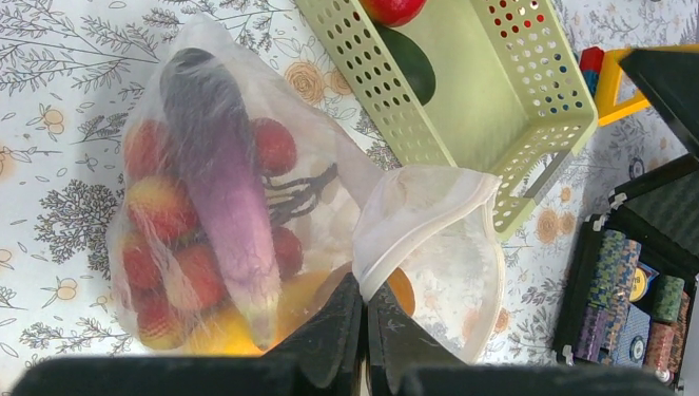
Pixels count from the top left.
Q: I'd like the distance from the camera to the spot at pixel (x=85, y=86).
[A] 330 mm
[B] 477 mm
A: [A] 330 mm
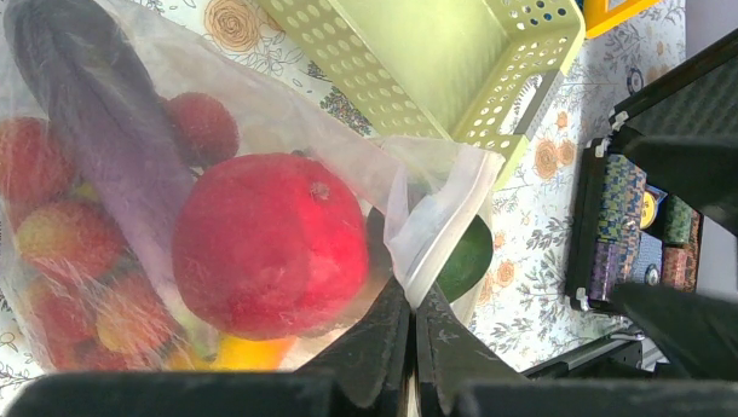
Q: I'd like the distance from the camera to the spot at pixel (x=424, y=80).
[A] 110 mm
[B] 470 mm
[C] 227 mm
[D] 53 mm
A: [B] 470 mm
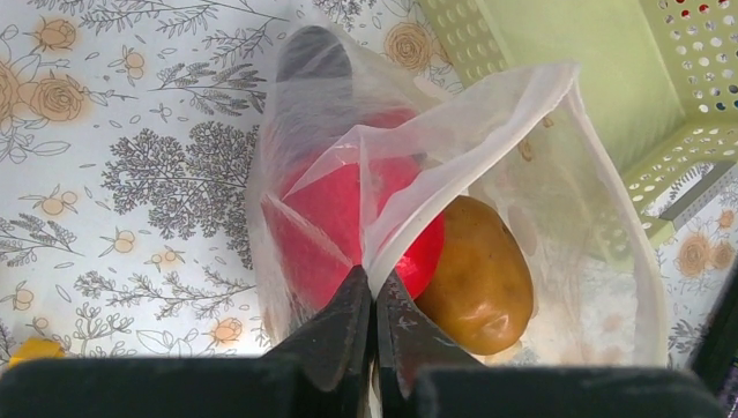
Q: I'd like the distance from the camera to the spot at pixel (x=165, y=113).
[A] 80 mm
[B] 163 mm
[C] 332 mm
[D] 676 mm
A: [C] 332 mm
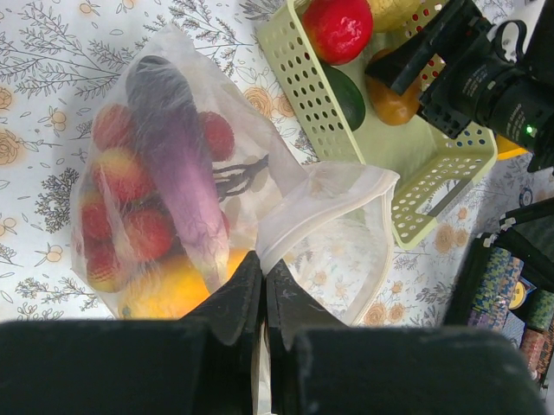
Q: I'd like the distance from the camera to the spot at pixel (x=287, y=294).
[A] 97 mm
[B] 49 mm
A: [A] 97 mm
